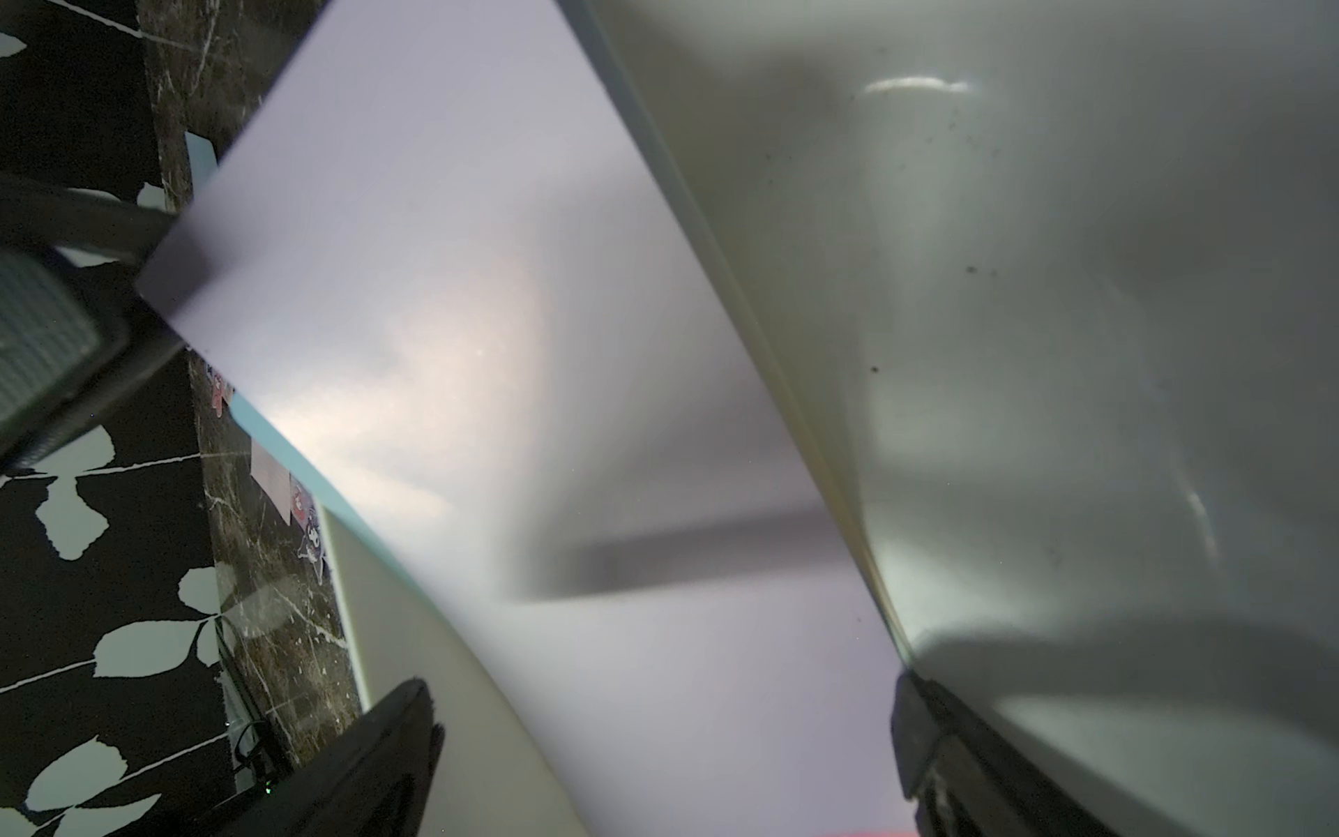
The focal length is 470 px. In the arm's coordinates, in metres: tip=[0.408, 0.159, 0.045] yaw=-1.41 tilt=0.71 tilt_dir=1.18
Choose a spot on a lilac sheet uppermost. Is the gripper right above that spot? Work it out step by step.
Lilac sheet uppermost: pixel (471, 326)
Where the gripper would land: (713, 653)
Offset right in the image ≈ -0.027 m
Offset up in the image ≈ 0.069 m
Image right, in the arm's axes = (cos(yaw), sin(yaw)) = (cos(-1.41), sin(-1.41)) = (0.160, -0.987)
Image up, in the arm's axes = (-sin(yaw), cos(yaw)) = (0.987, 0.160)
Move = offset right * image right + offset up * image up = -0.027 * (0.160, -0.987) + 0.069 * (0.987, 0.160) = (0.064, 0.038) m
Goal = tip + move = (0.408, 0.159) + (0.064, 0.038) = (0.472, 0.197) m
Distance to move = sqrt(0.064^2 + 0.038^2) = 0.074 m
Lined up (within 0.02 m)? 0.074 >= 0.02, so no
